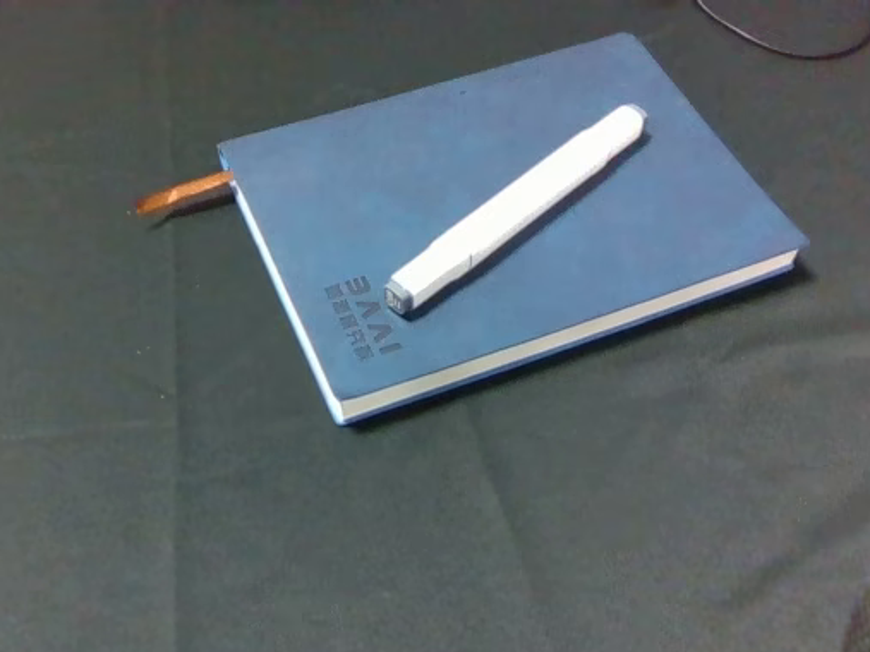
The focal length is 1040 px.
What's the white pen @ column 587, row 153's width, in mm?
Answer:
Approximately 18 mm.
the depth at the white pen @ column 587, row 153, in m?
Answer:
Approximately 0.440 m.
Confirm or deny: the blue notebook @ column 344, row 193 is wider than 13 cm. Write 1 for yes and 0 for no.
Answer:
1
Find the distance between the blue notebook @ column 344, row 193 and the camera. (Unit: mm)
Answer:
Approximately 445 mm.
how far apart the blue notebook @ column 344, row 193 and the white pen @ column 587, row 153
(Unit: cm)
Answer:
Approximately 10.4 cm.
